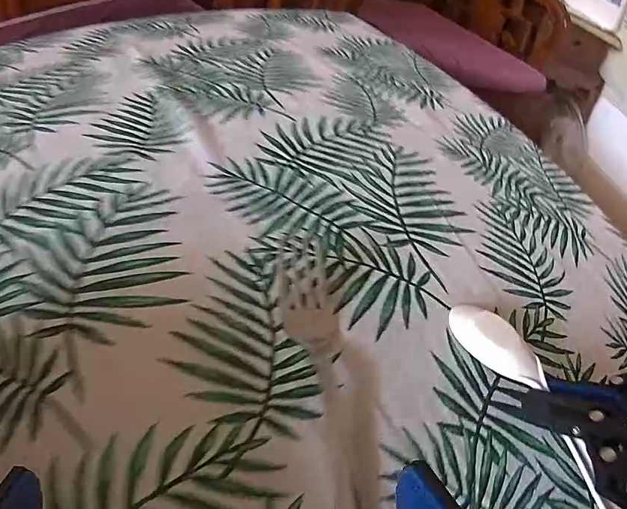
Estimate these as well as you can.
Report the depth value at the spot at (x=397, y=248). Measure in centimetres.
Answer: approximately 28.3 centimetres
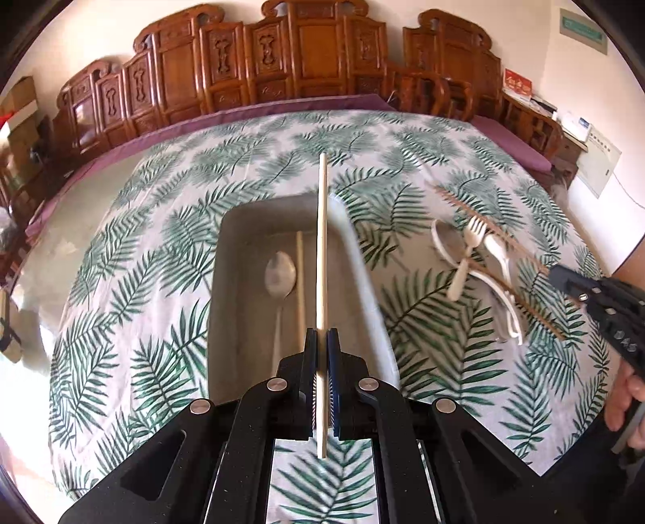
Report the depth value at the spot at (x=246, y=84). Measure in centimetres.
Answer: approximately 89.7 centimetres
